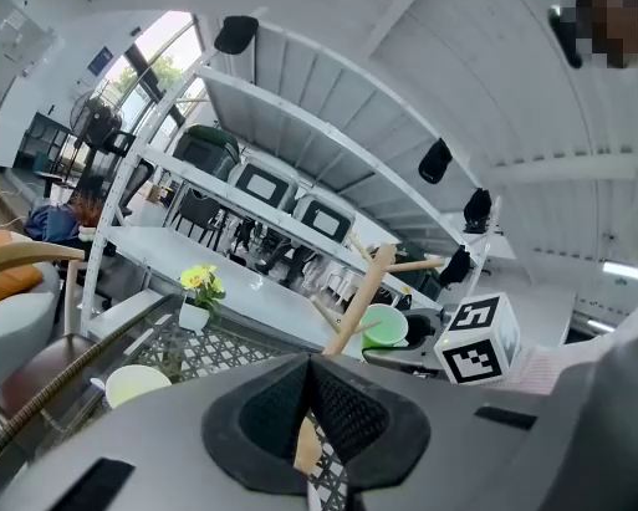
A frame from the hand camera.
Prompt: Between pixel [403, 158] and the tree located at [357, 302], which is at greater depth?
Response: pixel [403, 158]

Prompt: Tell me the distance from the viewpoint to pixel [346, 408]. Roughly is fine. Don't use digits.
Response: seven centimetres

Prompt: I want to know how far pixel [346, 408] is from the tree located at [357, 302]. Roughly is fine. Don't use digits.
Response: sixteen centimetres

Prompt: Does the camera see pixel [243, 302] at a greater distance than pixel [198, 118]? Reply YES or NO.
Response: NO

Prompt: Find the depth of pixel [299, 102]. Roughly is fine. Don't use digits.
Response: one hundred twelve centimetres

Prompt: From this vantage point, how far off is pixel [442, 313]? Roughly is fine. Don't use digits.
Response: twenty-three centimetres

